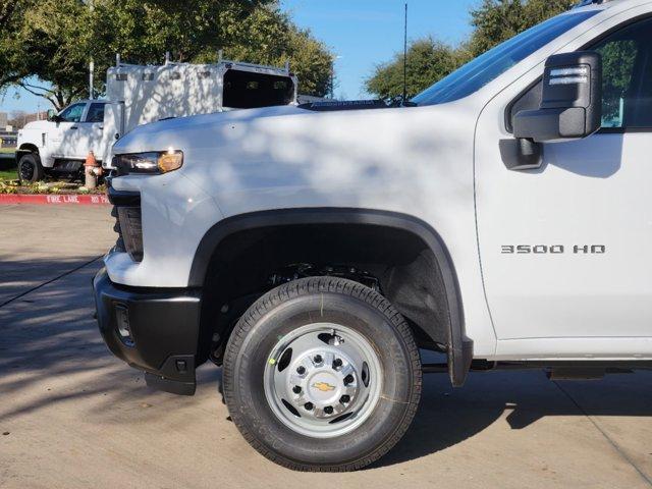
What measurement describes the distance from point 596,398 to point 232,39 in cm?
2534

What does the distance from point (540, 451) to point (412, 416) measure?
2.92 feet

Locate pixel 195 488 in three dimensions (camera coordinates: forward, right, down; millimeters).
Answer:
(4145, -586, 1092)

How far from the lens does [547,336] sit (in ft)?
13.6

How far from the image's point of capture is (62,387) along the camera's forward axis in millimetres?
5648

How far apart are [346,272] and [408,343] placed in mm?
624

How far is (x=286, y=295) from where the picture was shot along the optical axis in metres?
4.18

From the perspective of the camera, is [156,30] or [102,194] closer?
[102,194]

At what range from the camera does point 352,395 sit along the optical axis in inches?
166

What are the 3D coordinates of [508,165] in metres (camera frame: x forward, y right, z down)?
(4.05, 0.80, -0.35)

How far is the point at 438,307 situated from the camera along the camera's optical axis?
14.1 feet

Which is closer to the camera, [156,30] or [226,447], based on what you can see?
[226,447]

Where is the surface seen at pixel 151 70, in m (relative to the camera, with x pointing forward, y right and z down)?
(21.95, -4.14, -4.12)

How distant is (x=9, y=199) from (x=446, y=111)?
50.4 ft

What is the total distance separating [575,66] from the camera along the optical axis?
373cm

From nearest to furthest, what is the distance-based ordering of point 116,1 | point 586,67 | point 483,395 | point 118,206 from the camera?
point 586,67 → point 118,206 → point 483,395 → point 116,1

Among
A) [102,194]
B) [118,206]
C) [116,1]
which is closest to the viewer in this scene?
[118,206]

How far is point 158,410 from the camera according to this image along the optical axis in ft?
17.3

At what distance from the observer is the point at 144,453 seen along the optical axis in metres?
4.56

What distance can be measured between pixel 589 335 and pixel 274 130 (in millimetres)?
1684

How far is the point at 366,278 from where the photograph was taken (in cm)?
471

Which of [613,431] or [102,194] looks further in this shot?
[102,194]

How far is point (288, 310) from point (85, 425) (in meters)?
1.55
